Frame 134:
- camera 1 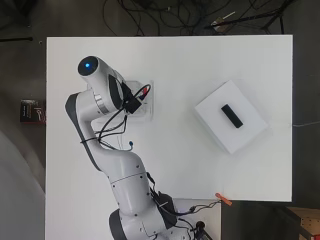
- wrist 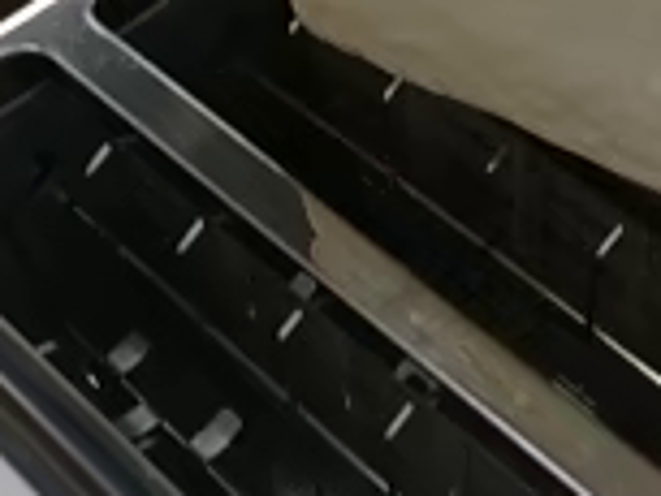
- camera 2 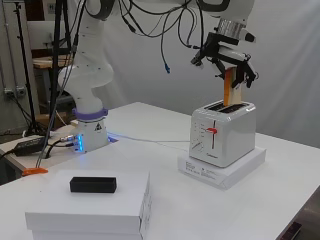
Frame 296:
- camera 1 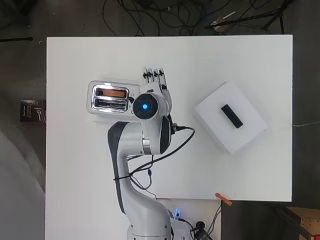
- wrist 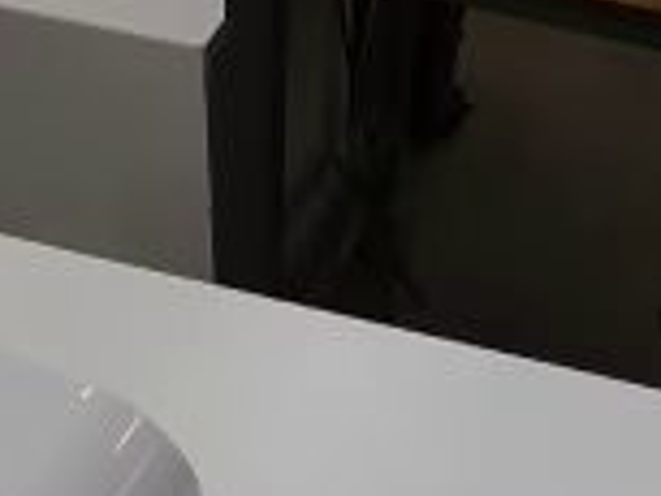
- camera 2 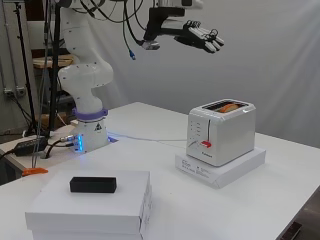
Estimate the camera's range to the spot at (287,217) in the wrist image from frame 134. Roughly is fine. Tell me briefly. Maybe 20 cm.
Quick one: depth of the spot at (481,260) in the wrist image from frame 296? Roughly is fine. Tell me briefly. Roughly 198 cm from the viewpoint.
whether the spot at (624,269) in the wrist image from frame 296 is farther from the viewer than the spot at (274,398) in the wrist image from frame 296 yes
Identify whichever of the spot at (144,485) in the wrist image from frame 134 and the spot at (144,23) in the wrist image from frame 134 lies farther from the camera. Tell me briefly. The spot at (144,23) in the wrist image from frame 134 is farther.
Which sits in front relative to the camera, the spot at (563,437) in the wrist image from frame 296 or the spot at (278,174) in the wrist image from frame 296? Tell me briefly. That would be the spot at (563,437) in the wrist image from frame 296.
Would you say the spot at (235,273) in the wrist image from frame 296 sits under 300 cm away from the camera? yes
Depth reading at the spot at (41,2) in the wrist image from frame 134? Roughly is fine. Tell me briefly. The depth is 23 cm.
